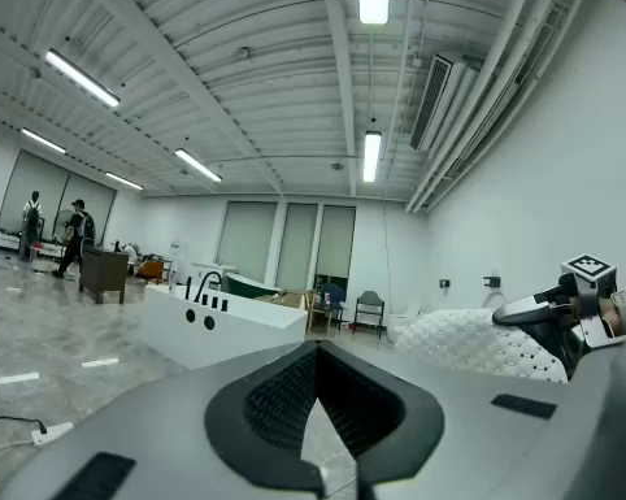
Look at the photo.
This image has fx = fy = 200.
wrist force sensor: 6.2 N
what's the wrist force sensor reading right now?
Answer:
the wrist force sensor reads 6.2 N.
When you look at this photo, can you tell me which of the two, the point at (300, 186) or the bathtub at (224, 326), is positioned farther away from the camera that took it?
Answer:
The point at (300, 186)
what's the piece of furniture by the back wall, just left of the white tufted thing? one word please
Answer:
chair
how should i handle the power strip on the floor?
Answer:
keep it dry, don't yank the cord
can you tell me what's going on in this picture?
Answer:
it's a wide view of a big white room with a shiny tiled floor, some furniture and two people off to the left, seen past a gripper with dark fingers.
Need to know the nearer one: the point at (283, 126) or the point at (268, 225).
Answer:
The point at (283, 126)
